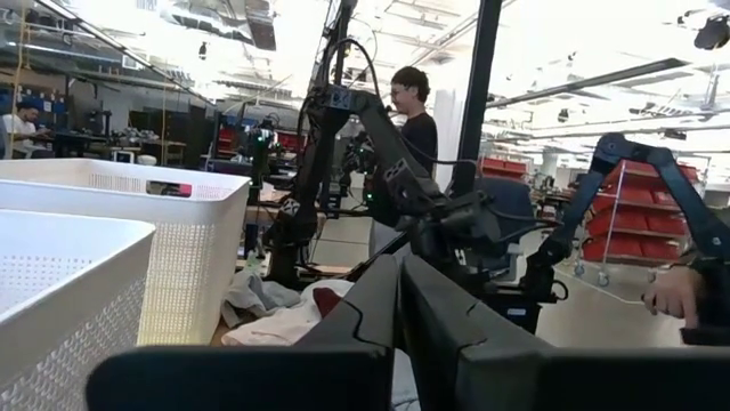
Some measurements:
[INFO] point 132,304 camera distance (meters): 0.213
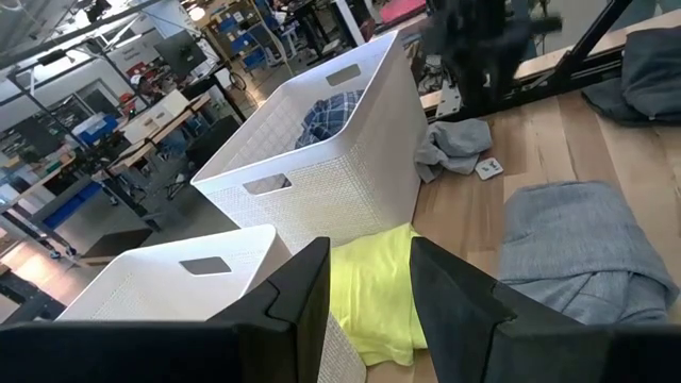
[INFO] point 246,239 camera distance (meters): 0.316
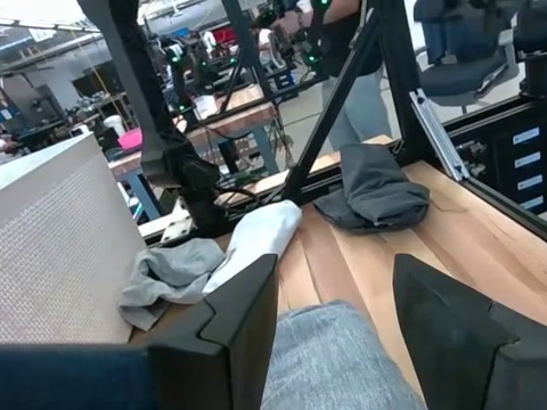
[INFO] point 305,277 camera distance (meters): 0.433
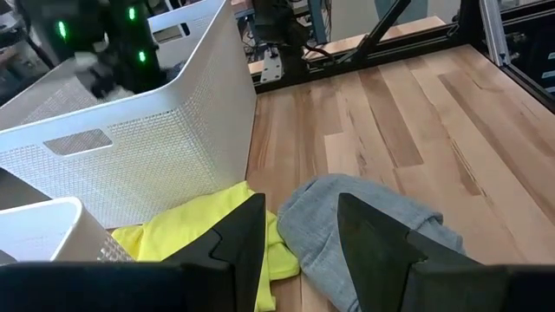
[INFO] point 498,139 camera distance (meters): 0.383
